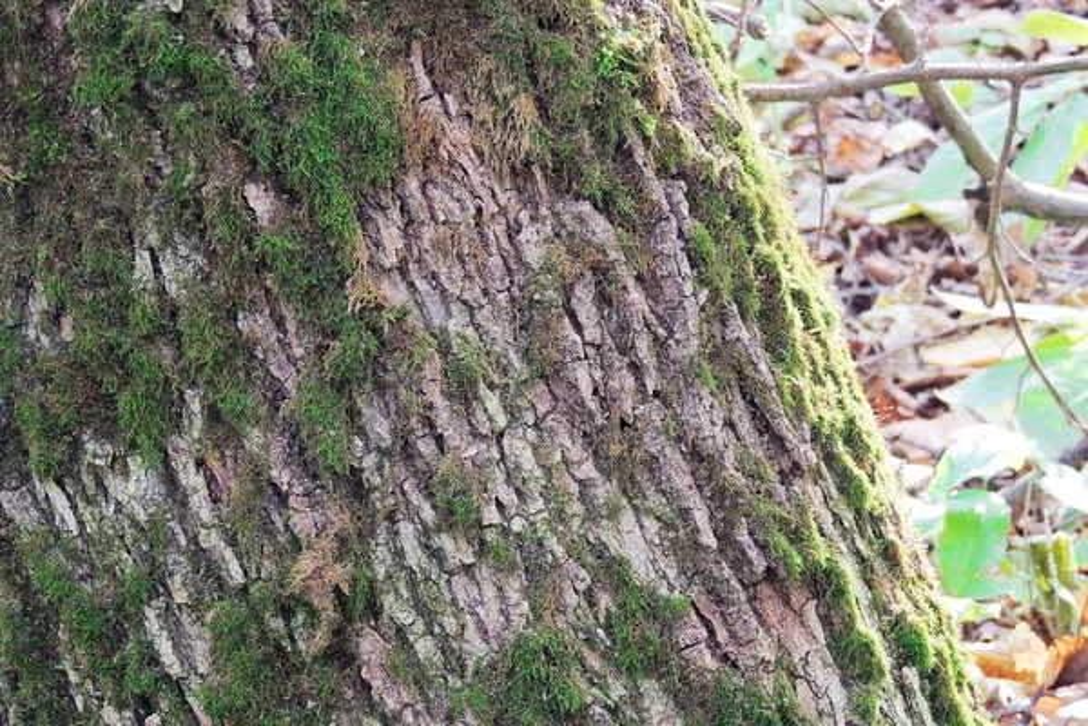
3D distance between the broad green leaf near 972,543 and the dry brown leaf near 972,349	18.8 inches
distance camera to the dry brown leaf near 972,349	61.2 inches
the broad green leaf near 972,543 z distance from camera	43.8 inches
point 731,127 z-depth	34.6 inches
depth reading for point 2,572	32.7 inches
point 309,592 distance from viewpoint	31.5 inches
